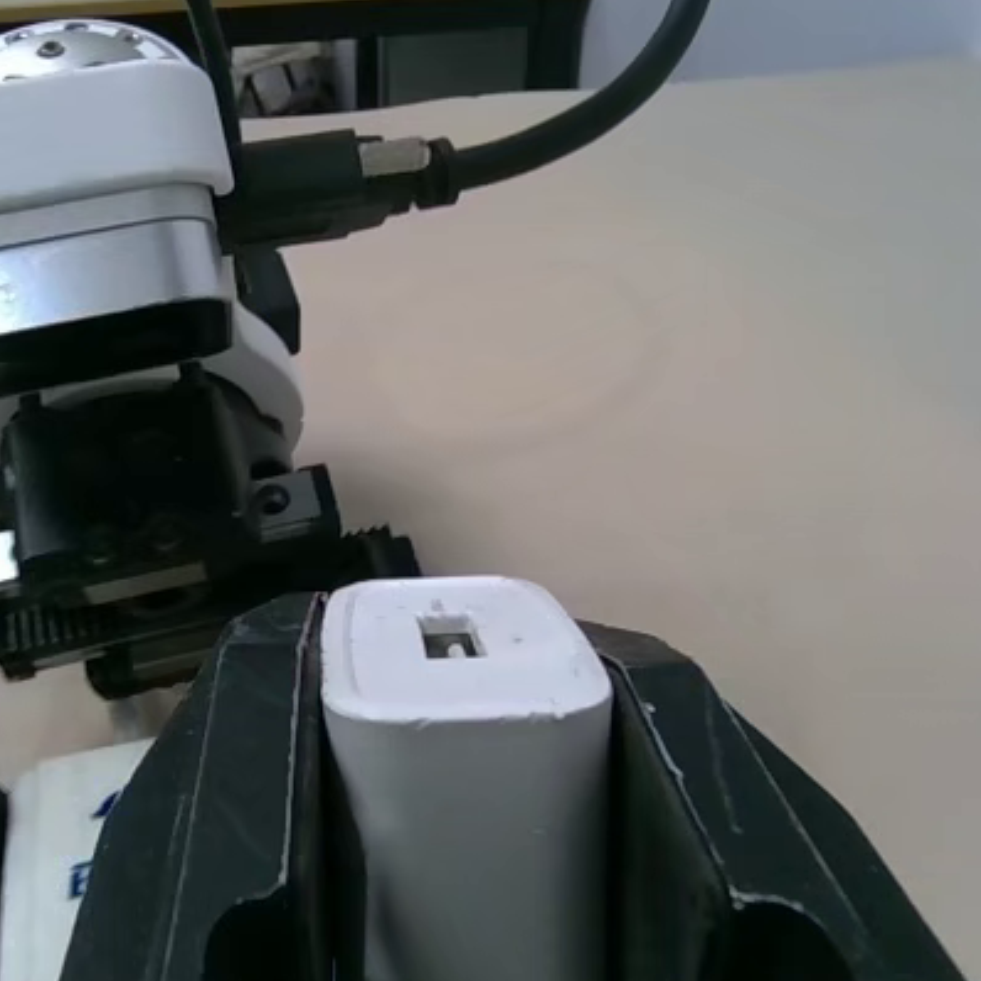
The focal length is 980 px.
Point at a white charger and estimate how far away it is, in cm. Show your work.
Pixel: (459, 812)
Edges: (358, 834), (605, 834)
Size in the image = 605 − 358 = 247 px
Physical size ≈ 1.8 cm
Distance = focal length × physical size / size in the image = 980 × 1.8 / 247 = 7.1 cm
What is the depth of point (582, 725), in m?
0.07
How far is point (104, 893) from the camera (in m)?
0.06
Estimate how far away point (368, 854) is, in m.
0.07
